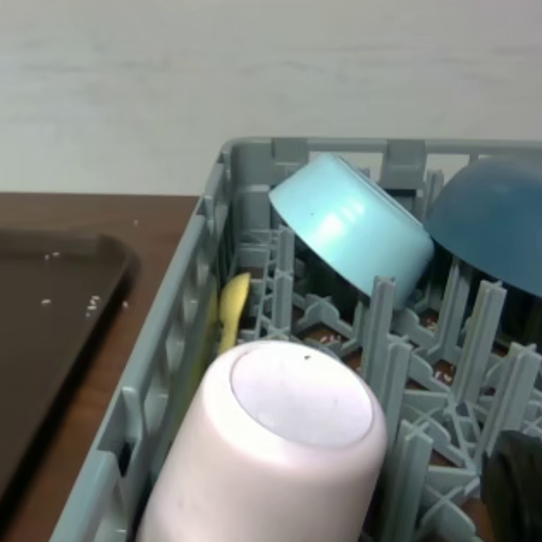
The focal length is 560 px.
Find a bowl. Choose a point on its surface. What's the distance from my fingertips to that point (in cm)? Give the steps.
Where the fingertips would meet: pixel (197, 484), depth ≈ 9.5 cm
Bowl: pixel (363, 233), depth ≈ 33.0 cm
Ahead = object depth - fingertip depth = 33.0 - 9.5 = 23.5 cm
Right of the fingertips ≈ 9.8 cm
Down from the fingertips ≈ -6.2 cm
Distance = sqrt(ahead^2 + right^2 + down^2) = sqrt(23.5^2 + 9.8^2 + (-6.2)^2) = 26.2 cm
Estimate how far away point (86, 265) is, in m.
0.496
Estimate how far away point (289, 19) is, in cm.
52.7
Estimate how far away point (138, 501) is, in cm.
21.6
